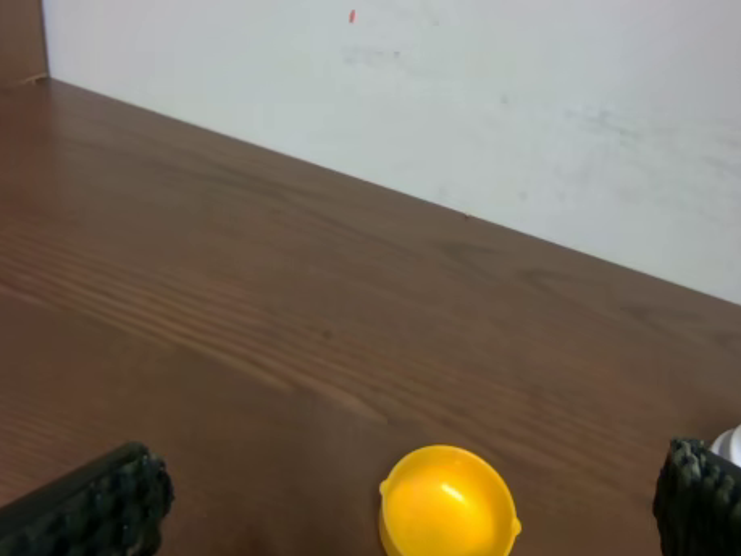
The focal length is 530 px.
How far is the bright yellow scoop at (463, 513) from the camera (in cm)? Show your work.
Physical span: about 6.4 cm
Edges: (381, 513), (514, 513)
Span in pixels = 514 - 381 = 133 px
Distance from the camera = focal length * physical span / span in pixels = 530 * 6.4 / 133 = 25.5 cm
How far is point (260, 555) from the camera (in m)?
0.232
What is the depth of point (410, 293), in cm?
43.8
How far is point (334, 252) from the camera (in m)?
0.457
